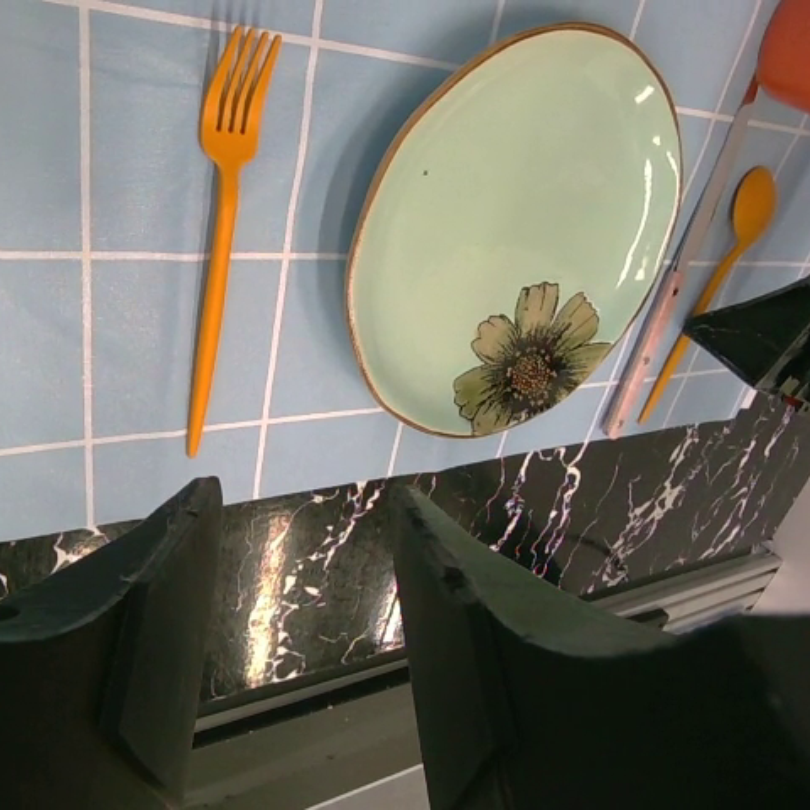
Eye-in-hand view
does the tool need to go right to center on the spoon located at <756, 194>
Return a boolean. -> true
gap between jaw tips and the pale green flower-printed plate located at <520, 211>, in cm? -> around 22.8 centimeters
Determine whether the gripper is lined up with the slim orange utensil located at <235, 100> to a tolerance of 2.2 centimeters. Return a boolean. -> false
remaining end effector advance to the spoon located at <756, 194>, in cm? -> around 28.0 centimeters
Need depth of the slim orange utensil located at <235, 100> from the camera. Measure in cm. -> around 23.9 centimeters
